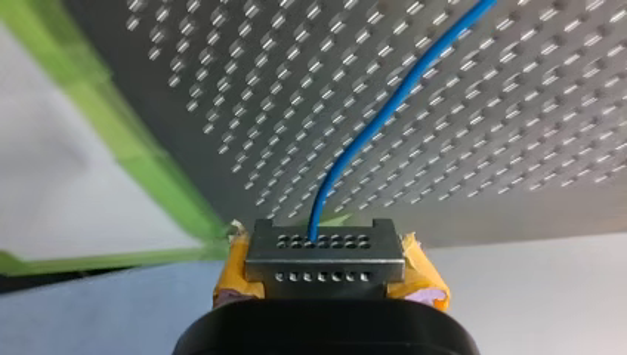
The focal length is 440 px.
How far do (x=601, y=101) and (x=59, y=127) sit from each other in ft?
1.162

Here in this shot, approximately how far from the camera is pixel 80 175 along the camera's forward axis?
36.7cm

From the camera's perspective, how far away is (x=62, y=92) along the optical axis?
11.74 inches

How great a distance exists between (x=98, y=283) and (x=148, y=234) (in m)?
0.125

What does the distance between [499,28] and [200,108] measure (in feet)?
0.600

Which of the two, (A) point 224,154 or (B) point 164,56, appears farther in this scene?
(A) point 224,154

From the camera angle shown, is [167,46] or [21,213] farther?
[21,213]

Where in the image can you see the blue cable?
[385, 111]

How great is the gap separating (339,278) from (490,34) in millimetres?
168

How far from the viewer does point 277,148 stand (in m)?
0.311

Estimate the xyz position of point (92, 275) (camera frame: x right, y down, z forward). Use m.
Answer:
(-0.255, 0.098, 0.512)

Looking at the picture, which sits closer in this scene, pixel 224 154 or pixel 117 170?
pixel 224 154

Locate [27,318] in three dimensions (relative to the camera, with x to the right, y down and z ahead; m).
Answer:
(-0.345, 0.154, 0.534)

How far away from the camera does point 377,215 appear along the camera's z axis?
35.5 centimetres

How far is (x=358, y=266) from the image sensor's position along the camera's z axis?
12.4 centimetres

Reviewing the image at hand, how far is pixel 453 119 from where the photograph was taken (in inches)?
10.77

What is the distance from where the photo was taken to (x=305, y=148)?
0.308m

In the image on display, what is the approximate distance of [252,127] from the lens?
0.984ft
